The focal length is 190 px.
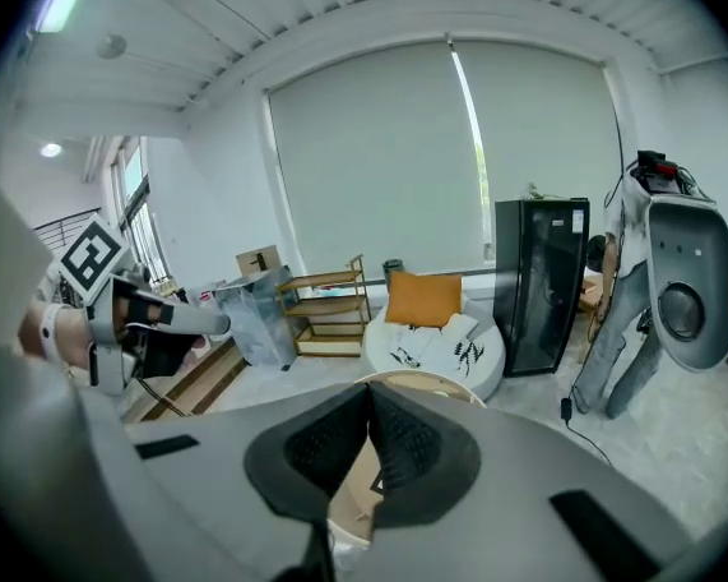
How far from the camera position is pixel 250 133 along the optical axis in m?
1.310

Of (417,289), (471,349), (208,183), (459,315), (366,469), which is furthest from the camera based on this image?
(208,183)

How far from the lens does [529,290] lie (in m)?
0.756

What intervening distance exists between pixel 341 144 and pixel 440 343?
1.725 m

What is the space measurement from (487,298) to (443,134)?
1.339 m

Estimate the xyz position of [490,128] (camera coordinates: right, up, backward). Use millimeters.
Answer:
(950, 1255, -1036)

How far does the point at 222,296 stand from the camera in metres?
1.376

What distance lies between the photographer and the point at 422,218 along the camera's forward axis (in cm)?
147.1

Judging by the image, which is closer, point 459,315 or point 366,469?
point 366,469

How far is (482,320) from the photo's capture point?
111.0 cm

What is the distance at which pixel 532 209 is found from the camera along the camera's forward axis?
2.056ft

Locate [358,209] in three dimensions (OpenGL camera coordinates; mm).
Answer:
(-47, 690, -1569)

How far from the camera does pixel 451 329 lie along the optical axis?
3.847 ft

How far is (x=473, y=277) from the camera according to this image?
156.7cm

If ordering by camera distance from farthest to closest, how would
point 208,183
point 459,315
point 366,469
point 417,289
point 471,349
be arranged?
point 208,183
point 417,289
point 459,315
point 471,349
point 366,469

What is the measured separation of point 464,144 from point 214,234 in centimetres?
255.9

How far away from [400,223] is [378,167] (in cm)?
49.7

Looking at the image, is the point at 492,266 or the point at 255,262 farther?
the point at 255,262

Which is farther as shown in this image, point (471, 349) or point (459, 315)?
point (459, 315)

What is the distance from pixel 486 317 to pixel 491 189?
1.000 metres

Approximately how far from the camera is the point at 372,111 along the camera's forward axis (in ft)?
3.980

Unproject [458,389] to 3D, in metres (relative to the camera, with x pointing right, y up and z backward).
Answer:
(0.335, -0.355, -0.599)

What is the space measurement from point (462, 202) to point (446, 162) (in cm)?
33.2
